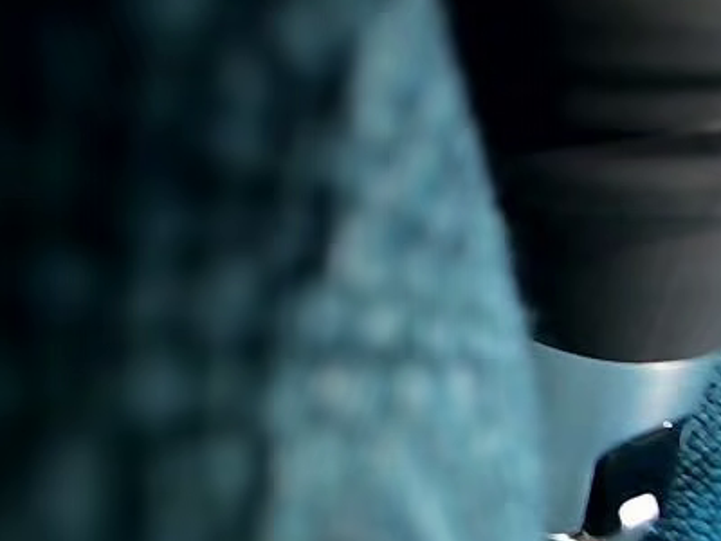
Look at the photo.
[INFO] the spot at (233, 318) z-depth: 75 mm.
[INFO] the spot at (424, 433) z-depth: 73 mm.
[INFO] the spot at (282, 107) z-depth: 60 mm.
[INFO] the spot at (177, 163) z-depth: 69 mm.
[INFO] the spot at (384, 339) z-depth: 69 mm.
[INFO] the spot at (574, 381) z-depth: 97 mm.
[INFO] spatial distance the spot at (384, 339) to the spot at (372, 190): 18 mm.
